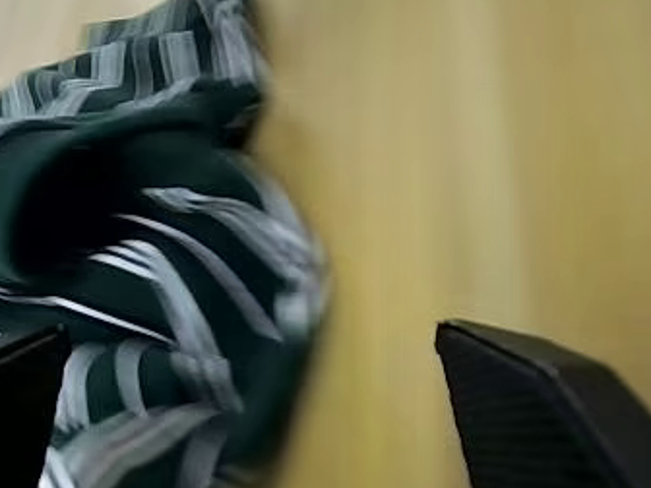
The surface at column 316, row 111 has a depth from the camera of 20.1 centimeters.
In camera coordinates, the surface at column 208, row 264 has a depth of 16.4 centimeters.
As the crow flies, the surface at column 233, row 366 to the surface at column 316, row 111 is 9.2 centimeters.
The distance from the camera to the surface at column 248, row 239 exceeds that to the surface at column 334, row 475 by 2.6 centimeters.
